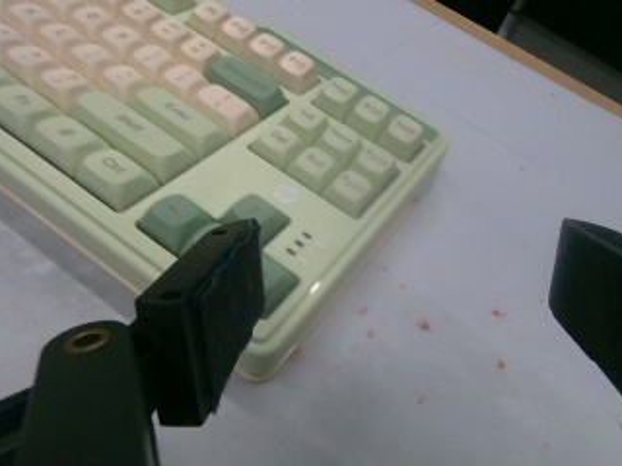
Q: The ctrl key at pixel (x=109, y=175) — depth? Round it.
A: 0.15 m
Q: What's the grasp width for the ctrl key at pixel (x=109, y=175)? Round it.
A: 0.02 m
